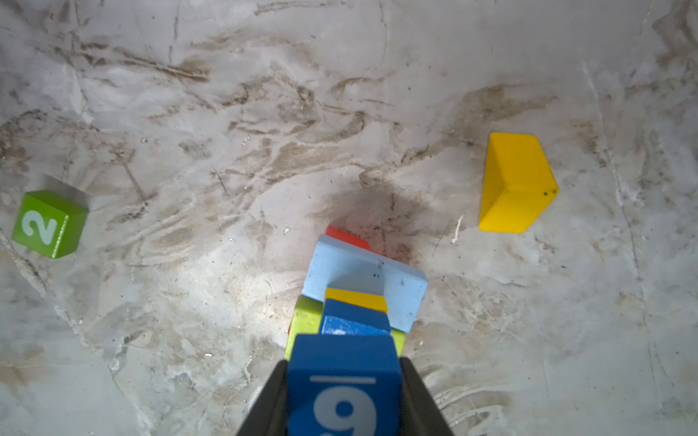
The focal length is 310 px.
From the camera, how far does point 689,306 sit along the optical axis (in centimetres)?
21.1

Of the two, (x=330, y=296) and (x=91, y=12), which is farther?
(x=91, y=12)

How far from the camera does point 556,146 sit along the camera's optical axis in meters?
0.191

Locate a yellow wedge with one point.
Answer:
[516, 183]

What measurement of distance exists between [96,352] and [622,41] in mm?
388

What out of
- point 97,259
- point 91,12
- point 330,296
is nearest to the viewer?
point 330,296

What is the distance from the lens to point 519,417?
0.226 metres

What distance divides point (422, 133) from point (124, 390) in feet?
0.865

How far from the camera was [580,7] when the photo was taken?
0.176m

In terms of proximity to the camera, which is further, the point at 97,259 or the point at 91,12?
the point at 97,259

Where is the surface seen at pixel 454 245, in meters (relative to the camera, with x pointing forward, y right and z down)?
(0.203, 0.068, 0.016)

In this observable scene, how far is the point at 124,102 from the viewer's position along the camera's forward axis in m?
0.185

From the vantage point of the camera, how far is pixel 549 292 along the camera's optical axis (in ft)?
0.687

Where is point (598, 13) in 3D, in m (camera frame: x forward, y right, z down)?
(0.177, 0.146, -0.113)

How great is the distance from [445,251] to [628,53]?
6.08 inches

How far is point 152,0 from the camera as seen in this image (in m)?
0.174

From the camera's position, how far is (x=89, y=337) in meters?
0.215

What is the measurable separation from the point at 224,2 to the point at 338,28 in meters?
0.069
